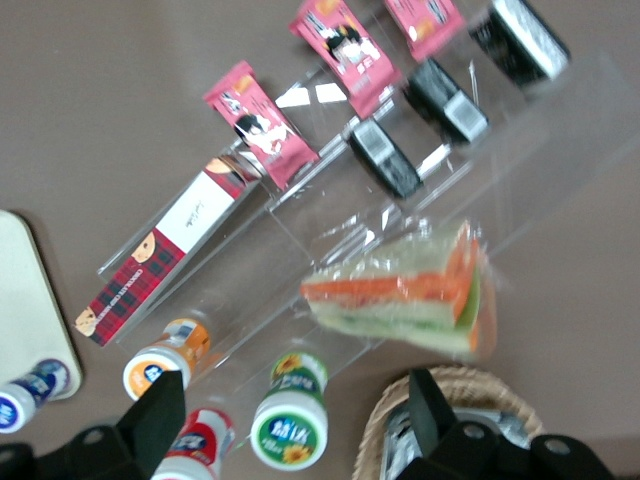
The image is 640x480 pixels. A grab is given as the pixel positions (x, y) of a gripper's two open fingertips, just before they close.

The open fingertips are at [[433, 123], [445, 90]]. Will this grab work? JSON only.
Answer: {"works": false, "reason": "too_narrow"}

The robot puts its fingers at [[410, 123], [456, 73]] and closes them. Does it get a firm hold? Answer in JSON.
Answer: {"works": true}

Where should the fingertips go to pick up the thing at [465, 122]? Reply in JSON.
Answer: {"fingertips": [[417, 129], [463, 84]]}

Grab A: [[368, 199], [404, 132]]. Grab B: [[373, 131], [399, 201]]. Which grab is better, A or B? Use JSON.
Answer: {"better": "A", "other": "finger_hits_object"}

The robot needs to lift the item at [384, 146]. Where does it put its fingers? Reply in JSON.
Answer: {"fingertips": [[357, 180], [404, 140]]}

